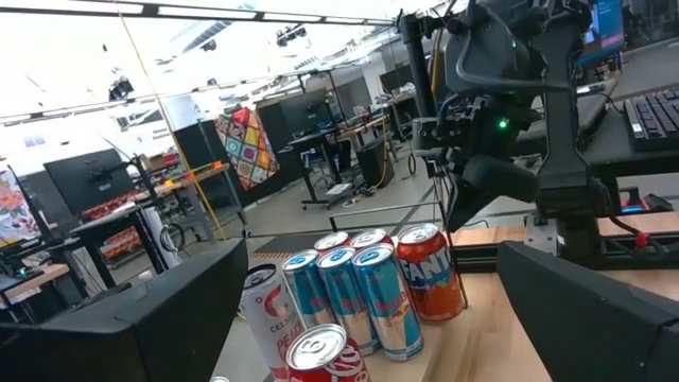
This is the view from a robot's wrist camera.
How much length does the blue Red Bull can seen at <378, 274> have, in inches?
Approximately 5.5in.
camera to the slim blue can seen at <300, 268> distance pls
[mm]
Approximately 441mm.
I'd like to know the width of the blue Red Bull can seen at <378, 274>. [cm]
Approximately 4.8cm.
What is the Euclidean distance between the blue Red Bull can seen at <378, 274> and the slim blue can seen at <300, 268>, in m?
Approximately 0.110m.
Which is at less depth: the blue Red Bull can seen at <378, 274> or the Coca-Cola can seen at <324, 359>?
The Coca-Cola can.
